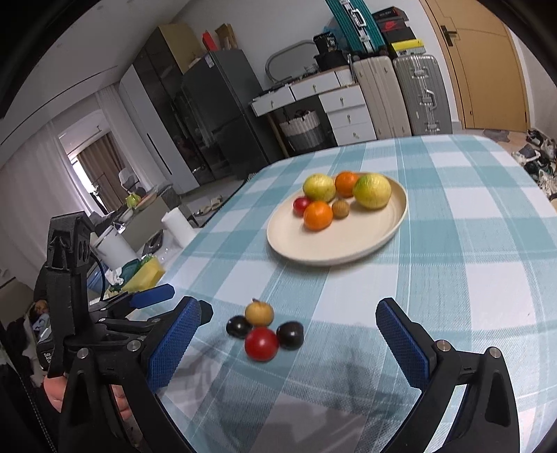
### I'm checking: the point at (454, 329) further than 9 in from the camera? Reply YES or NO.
NO.

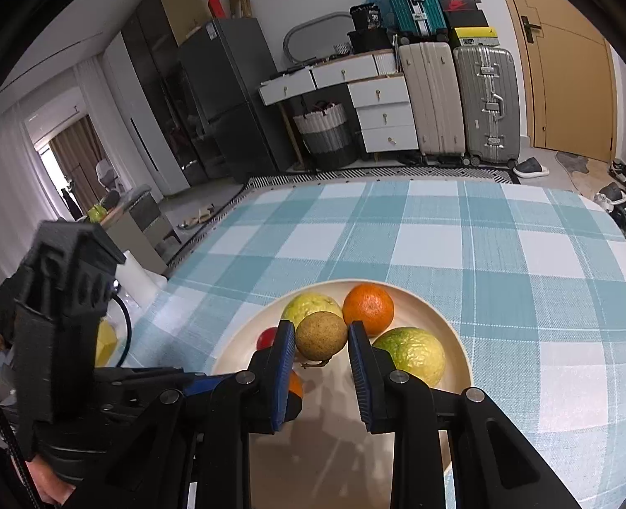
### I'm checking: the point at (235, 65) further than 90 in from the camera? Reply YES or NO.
NO.

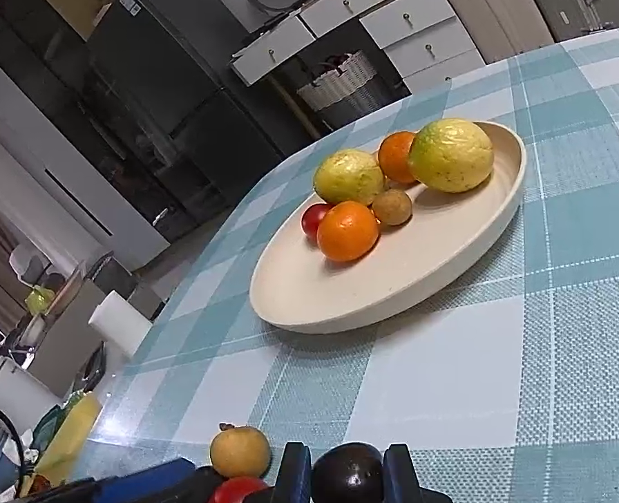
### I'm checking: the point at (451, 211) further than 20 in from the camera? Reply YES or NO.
NO.

